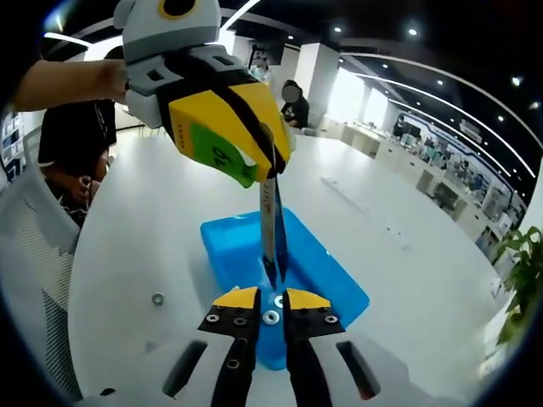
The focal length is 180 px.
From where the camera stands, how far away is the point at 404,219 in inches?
16.21

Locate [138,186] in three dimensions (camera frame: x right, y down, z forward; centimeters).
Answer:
(-28.2, -3.7, 30.8)

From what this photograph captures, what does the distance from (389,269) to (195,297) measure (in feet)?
0.988

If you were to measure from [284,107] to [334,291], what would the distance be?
247.6 centimetres

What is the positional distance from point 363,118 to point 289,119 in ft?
11.771

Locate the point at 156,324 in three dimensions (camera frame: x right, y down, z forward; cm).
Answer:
(-12.0, 12.5, 12.8)

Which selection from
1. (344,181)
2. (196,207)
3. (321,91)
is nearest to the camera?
(196,207)

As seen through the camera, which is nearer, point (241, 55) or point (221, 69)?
point (221, 69)

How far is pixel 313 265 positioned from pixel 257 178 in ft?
0.577

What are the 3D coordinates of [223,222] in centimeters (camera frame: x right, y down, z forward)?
(-5.6, 2.2, 20.6)

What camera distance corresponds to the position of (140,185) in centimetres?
31.2

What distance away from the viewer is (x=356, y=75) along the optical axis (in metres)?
3.654

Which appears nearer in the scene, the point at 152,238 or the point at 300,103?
the point at 152,238

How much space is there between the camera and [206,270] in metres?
0.203

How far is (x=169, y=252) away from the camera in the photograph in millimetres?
209

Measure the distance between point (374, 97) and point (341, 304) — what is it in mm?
6041

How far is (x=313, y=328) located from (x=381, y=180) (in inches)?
28.25

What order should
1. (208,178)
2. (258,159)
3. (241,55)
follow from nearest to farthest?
(258,159)
(208,178)
(241,55)

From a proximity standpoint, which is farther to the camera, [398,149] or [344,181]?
[398,149]

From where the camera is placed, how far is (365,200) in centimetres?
44.5

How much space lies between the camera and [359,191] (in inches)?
18.94

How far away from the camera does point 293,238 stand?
0.239 meters

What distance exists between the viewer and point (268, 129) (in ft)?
0.210
